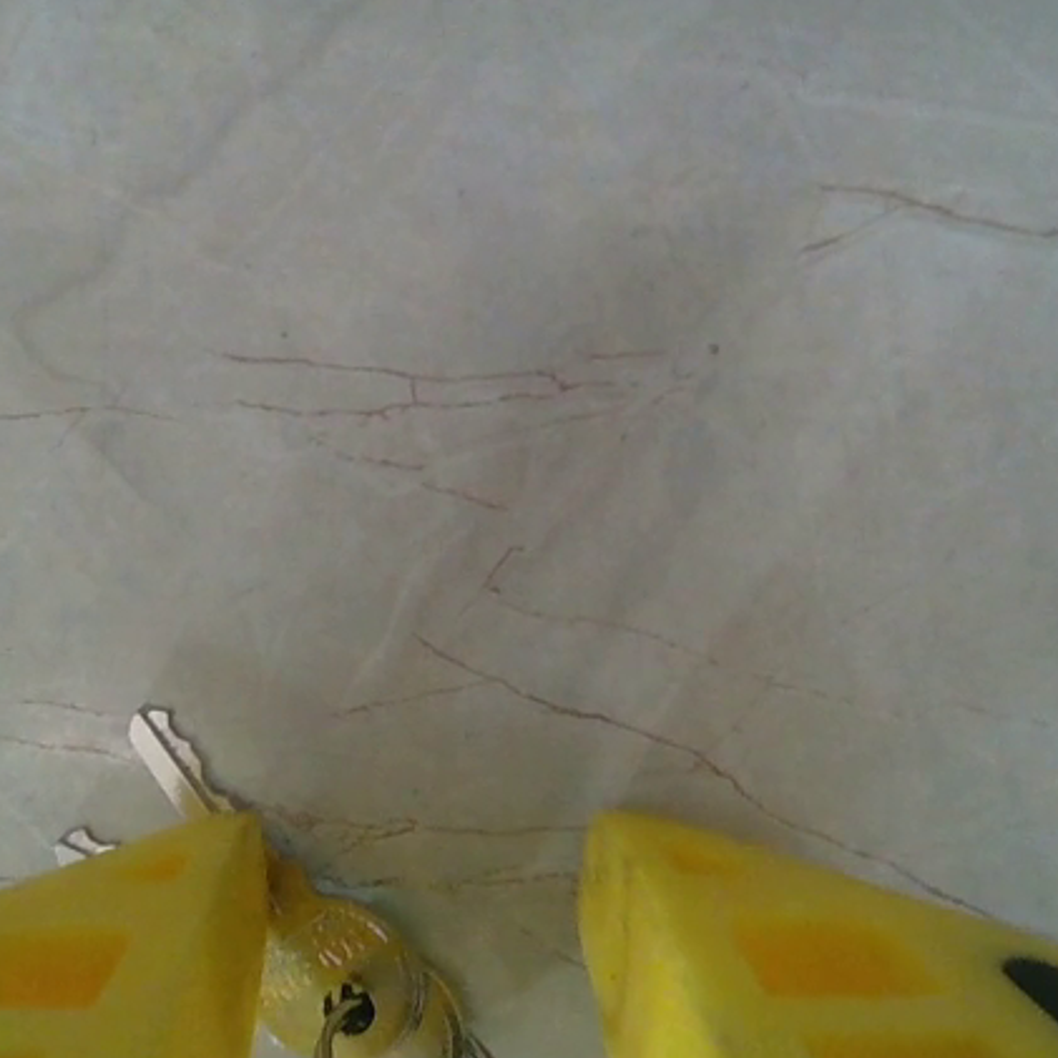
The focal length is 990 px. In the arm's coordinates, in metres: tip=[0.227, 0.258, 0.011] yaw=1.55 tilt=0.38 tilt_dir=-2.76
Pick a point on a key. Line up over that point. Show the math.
Key: at (177, 765)
Where the gripper would land: (430, 850)
Error right in the image ≈ -0.025 m
Error up in the image ≈ 0.007 m
Image right, in the arm's axes = (cos(yaw), sin(yaw)) = (cos(1.55), sin(1.55)) = (0.021, 1.000)
Image up, in the arm's axes = (-sin(yaw), cos(yaw)) = (-1.000, 0.021)
Move = error right * image right + error up * image up = -0.025 * (0.021, 1.000) + 0.007 * (-1.000, 0.021) = (-0.008, -0.025) m
Goal = tip + move = (0.227, 0.258) + (-0.008, -0.025) = (0.219, 0.233) m
Distance to move = sqrt((-0.008)^2 + (-0.025)^2) = 0.026 m
Lined up before the move (within 0.02 m)? 0.026 >= 0.02, so no
